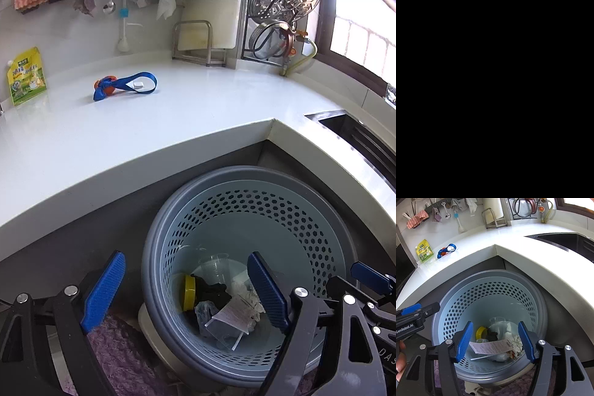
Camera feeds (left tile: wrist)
Of the point at (x=320, y=97) and the perforated grey-blue trash basket near (x=335, y=226), which has the smaller depth? Use a full sentence.
Depth-wise, of the point at (x=320, y=97) and the perforated grey-blue trash basket near (x=335, y=226), the nearer is the perforated grey-blue trash basket near (x=335, y=226).

Let me know the depth of the white L-shaped counter near (x=126, y=134). Use a full sentence.
The camera sees the white L-shaped counter near (x=126, y=134) at a depth of 6.6 inches.

Given the point at (x=164, y=313) and the point at (x=333, y=138), return the one closer to the camera. Use a full sentence.
Looking at the point at (x=164, y=313) and the point at (x=333, y=138), what sits nearer the lens is the point at (x=164, y=313).

Can you measure the point at (x=164, y=313) to the perforated grey-blue trash basket near (x=335, y=226)? Use a full sentence.
The Euclidean distance from the point at (x=164, y=313) to the perforated grey-blue trash basket near (x=335, y=226) measures 9.5 inches.

Next, the distance between the white L-shaped counter near (x=126, y=134) and the point at (x=301, y=63). Use a full sentence.
Measured in 3D, the distance from the white L-shaped counter near (x=126, y=134) to the point at (x=301, y=63) is 31.4 inches.

How far away from the viewer does the point at (x=236, y=201) sit? Use a full sentence.
In camera coordinates, the point at (x=236, y=201) has a depth of 11.3 inches.

